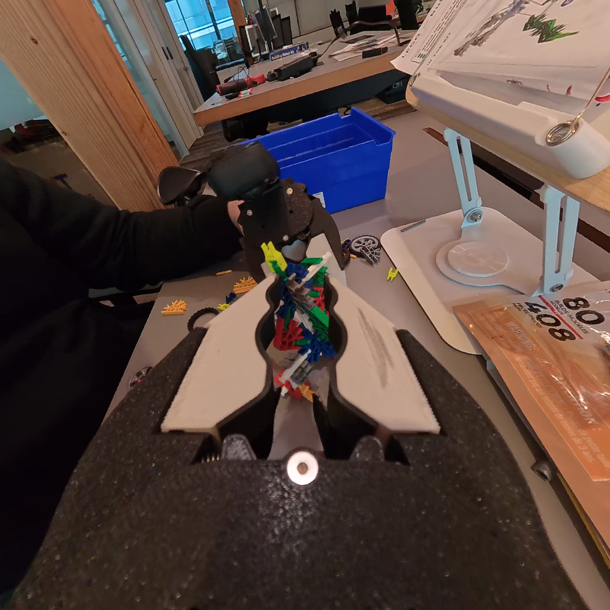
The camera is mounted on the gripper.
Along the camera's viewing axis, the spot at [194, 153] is 153.9 in out.
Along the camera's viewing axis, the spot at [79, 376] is 11.0 in out.
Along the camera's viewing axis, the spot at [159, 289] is 21.5 in out.
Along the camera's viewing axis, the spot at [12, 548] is 9.7 in out.
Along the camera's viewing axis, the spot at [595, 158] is 4.8 in out.
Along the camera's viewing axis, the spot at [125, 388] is 11.9 in out.
